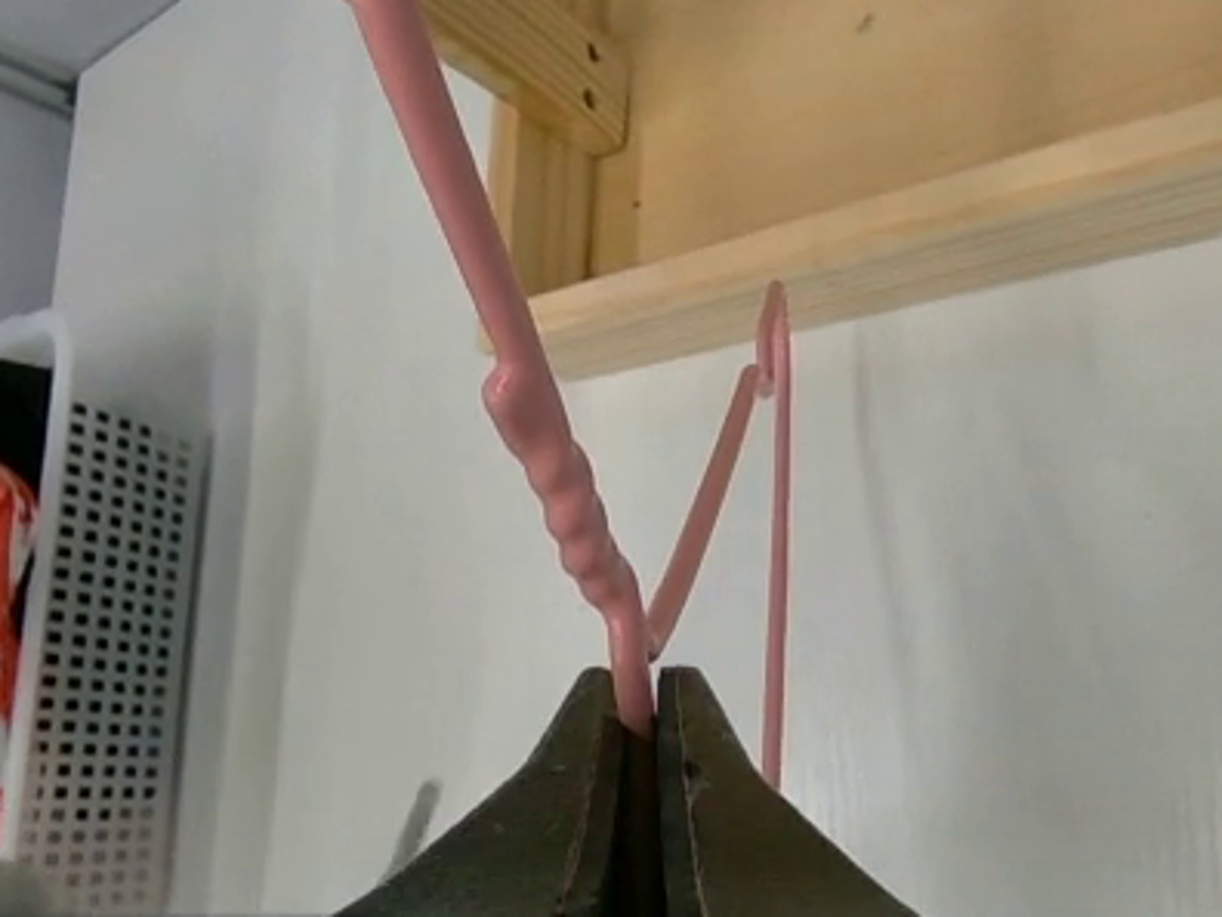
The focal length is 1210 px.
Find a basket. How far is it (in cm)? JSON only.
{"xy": [103, 653], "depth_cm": 60.3}
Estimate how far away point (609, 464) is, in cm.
49.0
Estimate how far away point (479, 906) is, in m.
0.080
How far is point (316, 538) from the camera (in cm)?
60.8
